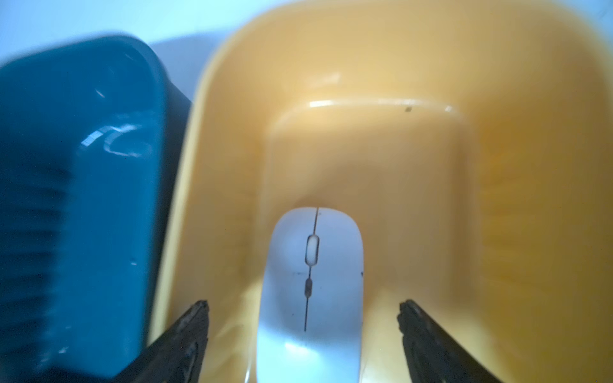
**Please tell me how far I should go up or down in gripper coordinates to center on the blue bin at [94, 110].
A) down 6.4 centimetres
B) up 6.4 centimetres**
B) up 6.4 centimetres

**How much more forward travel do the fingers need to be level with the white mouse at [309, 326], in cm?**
0.7 centimetres

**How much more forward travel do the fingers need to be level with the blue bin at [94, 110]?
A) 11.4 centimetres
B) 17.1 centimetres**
A) 11.4 centimetres

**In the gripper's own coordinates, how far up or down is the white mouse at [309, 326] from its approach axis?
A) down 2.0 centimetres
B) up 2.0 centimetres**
A) down 2.0 centimetres

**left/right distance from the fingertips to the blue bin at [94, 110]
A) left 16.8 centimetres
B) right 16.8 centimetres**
A) left 16.8 centimetres

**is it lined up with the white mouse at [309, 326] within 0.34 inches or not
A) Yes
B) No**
B) No

